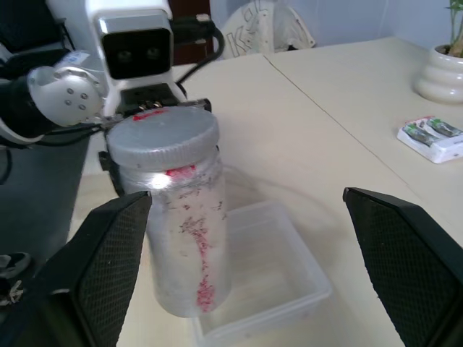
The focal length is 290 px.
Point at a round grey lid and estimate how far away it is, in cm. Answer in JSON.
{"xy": [168, 137], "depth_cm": 12.3}
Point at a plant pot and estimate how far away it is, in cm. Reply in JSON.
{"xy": [439, 82], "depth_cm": 51.7}
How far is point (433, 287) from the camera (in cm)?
6.0
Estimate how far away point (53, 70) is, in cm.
26.4
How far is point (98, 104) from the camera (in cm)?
28.1
